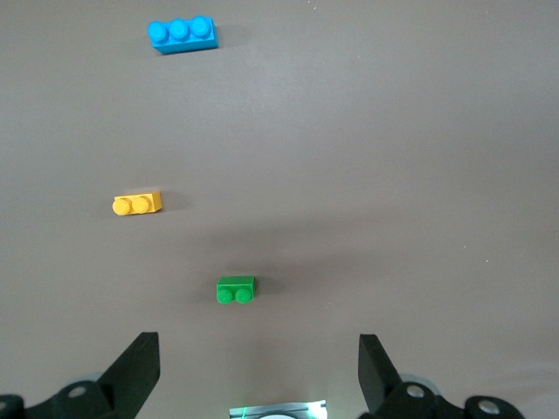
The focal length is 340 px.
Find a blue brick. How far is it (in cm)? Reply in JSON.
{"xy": [181, 35], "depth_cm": 49.5}
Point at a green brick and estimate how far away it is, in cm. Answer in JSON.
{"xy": [238, 288], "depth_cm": 57.5}
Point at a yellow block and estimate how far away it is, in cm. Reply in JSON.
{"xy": [142, 202], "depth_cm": 53.6}
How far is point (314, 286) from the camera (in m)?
0.624
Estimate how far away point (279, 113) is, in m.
0.563
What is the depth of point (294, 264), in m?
0.615
